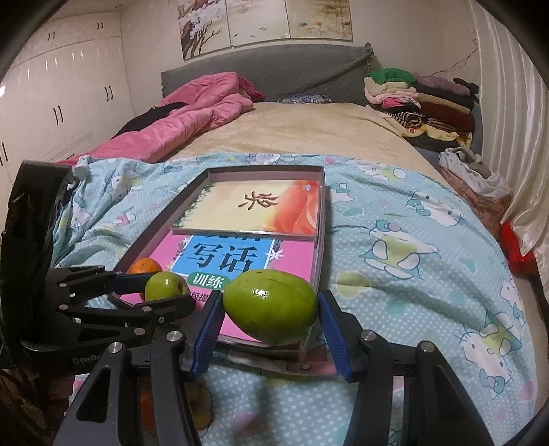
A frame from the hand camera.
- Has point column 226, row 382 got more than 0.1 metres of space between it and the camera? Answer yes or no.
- yes
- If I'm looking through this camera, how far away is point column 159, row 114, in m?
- about 1.114 metres
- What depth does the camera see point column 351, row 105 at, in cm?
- about 131.9 centimetres
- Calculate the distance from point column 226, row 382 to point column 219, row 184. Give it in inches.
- about 12.5 inches
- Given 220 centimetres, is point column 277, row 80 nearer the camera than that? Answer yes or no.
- yes
